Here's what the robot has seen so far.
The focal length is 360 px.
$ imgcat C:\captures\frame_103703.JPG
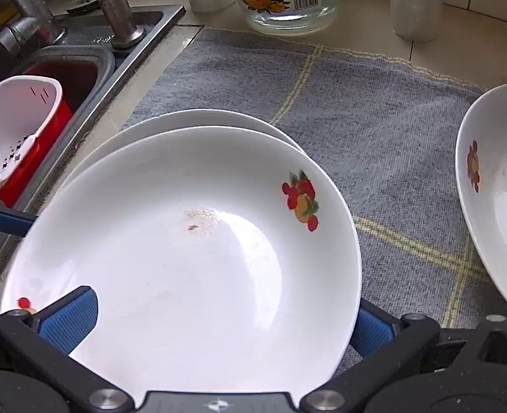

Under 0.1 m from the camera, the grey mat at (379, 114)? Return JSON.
{"answer": false}
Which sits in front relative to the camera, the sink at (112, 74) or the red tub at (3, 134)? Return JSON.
{"answer": "sink"}
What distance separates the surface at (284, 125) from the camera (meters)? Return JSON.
{"answer_m": 0.257}
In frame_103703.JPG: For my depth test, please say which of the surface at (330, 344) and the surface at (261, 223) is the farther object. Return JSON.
{"answer": "surface at (261, 223)"}
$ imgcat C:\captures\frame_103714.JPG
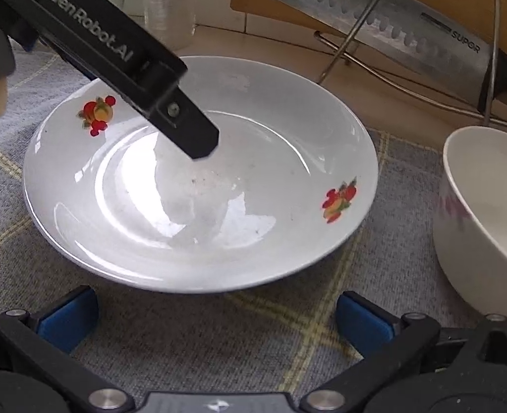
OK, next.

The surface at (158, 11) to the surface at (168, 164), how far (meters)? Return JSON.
{"answer_m": 0.194}
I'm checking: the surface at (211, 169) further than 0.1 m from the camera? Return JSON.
{"answer": true}
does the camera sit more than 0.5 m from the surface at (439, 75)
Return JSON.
{"answer": false}
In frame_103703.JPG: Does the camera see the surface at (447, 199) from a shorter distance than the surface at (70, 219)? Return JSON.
{"answer": false}
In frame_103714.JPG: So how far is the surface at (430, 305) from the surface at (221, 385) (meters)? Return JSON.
{"answer_m": 0.106}
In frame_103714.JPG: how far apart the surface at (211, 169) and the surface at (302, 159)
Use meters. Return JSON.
{"answer_m": 0.054}
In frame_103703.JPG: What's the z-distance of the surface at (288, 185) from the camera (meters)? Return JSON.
{"answer_m": 0.166}
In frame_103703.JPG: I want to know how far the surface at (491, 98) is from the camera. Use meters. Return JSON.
{"answer_m": 0.200}
